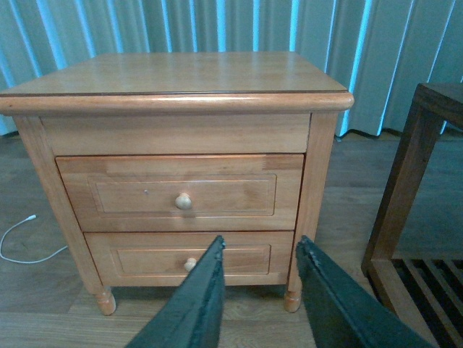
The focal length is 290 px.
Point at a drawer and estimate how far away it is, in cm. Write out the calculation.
Position in the image: (129, 259)
Edges: (93, 259), (289, 257)
Size in pixels = √((289 − 93)² + (259 − 257)²) = 196 px
Physical size ≈ 37.4 cm
Distance from the camera = focal length × physical size ÷ size in pixels = 290 × 37.4 ÷ 196 = 55.3 cm
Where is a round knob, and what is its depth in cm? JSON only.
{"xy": [184, 203], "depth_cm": 46.1}
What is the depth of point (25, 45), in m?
1.336
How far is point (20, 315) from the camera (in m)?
0.659
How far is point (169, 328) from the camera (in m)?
0.058
